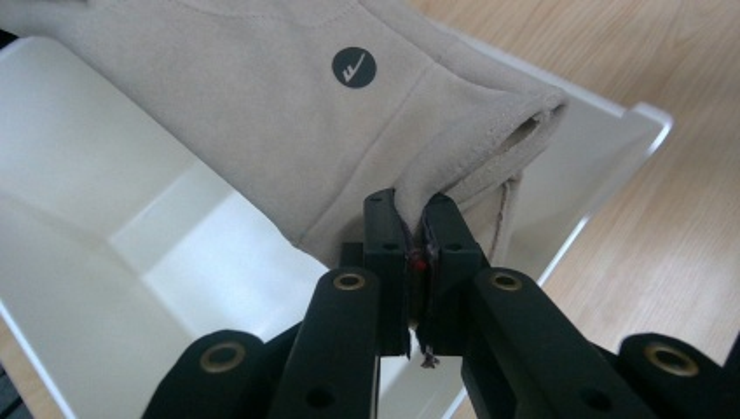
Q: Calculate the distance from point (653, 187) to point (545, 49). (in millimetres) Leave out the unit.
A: 156
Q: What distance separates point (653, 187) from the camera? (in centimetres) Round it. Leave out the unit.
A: 28
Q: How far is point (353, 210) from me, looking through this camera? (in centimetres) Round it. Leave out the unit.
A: 14
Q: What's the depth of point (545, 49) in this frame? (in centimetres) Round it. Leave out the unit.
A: 35
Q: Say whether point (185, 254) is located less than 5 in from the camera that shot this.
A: no
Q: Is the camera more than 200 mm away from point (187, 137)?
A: no
